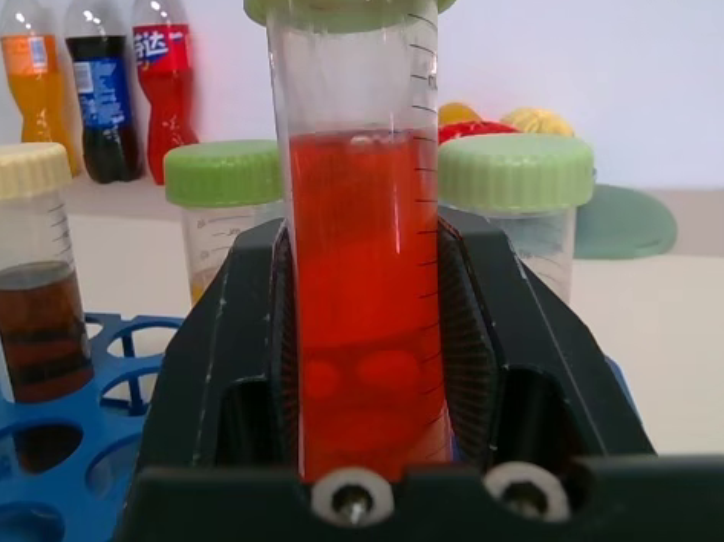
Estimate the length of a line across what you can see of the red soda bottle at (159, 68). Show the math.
Physical span ≈ 5.7 cm
Edges: (139, 70), (191, 66)
Apparent span = sqrt((191 - 139)^2 + (70 - 66)^2) = 52 px
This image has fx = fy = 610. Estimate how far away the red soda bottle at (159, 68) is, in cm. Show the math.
Distance = focal length * physical span / apparent span = 610 * 5.7 / 52 = 66.9 cm
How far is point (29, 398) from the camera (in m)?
0.181
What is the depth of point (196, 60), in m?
0.692
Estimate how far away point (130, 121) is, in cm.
72.0
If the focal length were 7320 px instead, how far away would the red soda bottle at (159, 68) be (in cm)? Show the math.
Distance = focal length * physical span / apparent span = 7320 * 5.7 / 52 = 802.4 cm
